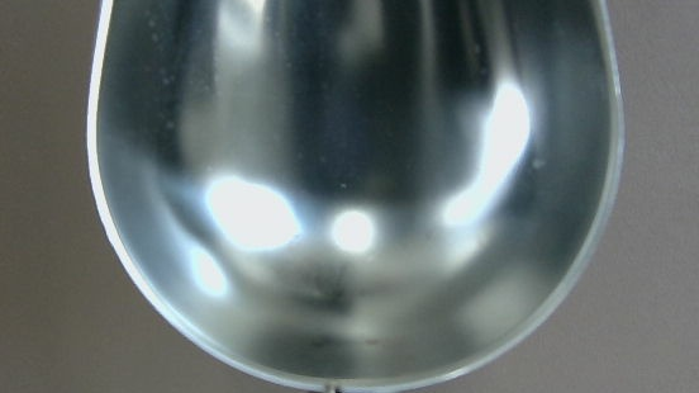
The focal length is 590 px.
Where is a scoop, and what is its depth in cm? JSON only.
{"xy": [357, 127], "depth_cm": 15.3}
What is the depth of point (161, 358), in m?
0.230
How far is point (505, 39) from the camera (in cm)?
14.8
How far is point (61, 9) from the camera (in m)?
0.219
